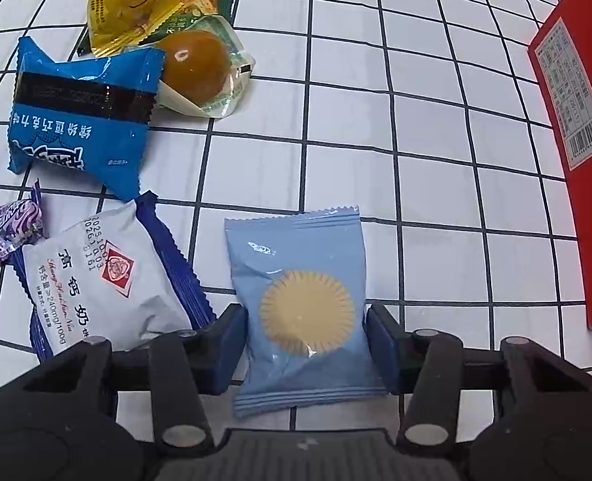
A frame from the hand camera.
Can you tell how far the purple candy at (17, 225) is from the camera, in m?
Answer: From the look of it, the purple candy at (17, 225) is 0.157 meters from the camera.
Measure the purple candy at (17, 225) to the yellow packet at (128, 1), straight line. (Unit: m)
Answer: distance from the purple candy at (17, 225) to the yellow packet at (128, 1) is roughly 0.123 meters
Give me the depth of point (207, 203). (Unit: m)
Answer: The camera is separated from point (207, 203) by 0.184 meters.
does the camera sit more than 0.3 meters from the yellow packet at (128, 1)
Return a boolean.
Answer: false
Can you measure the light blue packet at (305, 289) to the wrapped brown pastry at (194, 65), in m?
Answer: The segment joining the light blue packet at (305, 289) and the wrapped brown pastry at (194, 65) has a length of 0.115 meters.
